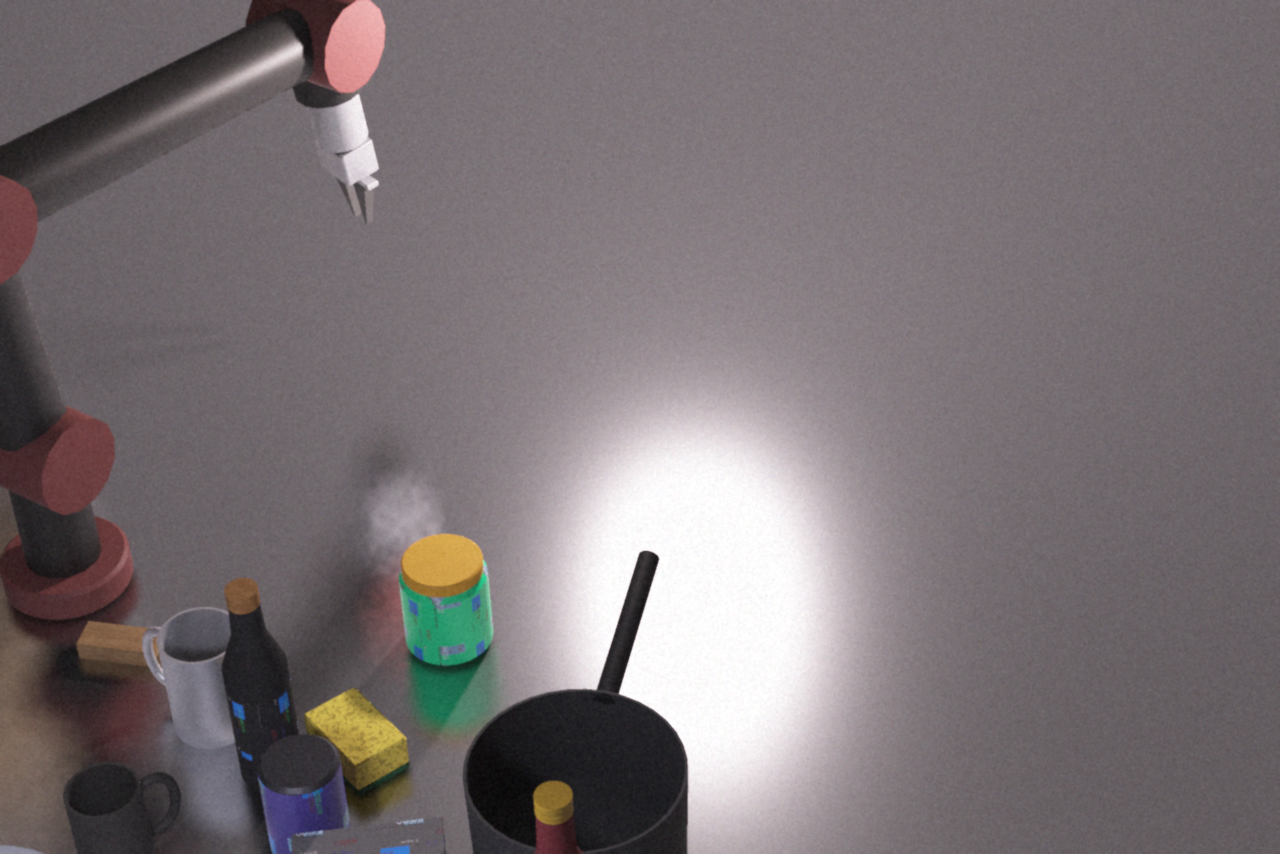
(1) Give the depth of the pot @ (x=587, y=754) relative to the camera. Tell me briefly.
Solution: The depth of the pot @ (x=587, y=754) is 2.26 metres.
(2) how far between pixel (x=546, y=717) and the pot @ (x=587, y=754)
Tell me briefly.
Solution: A straight line from pixel (x=546, y=717) to the pot @ (x=587, y=754) would be 0.06 metres long.
(3) Who is nearer to the camera, the sponge @ (x=360, y=739) or pixel (x=1258, y=401)? Tell me briefly.
Solution: For the sponge @ (x=360, y=739) versus pixel (x=1258, y=401), closer to the camera is the sponge @ (x=360, y=739).
(4) Depth to the jar @ (x=445, y=599), please. Tell me briefly.
Solution: The depth of the jar @ (x=445, y=599) is 2.35 metres.
(5) How much distance separates the camera from the block @ (x=113, y=643)? Tell me briefly.
Solution: Seen from the camera, the block @ (x=113, y=643) lies at a depth of 2.41 metres.
(6) What's the distance from my viewpoint to pixel (x=350, y=828)? Tell me briefly.
Solution: The range from the camera to pixel (x=350, y=828) is 2.14 metres.
(7) The block @ (x=113, y=643) to the sponge @ (x=360, y=739), how far? Tell me briefly.
Solution: Going straight from the block @ (x=113, y=643) to the sponge @ (x=360, y=739) covers 0.31 metres.
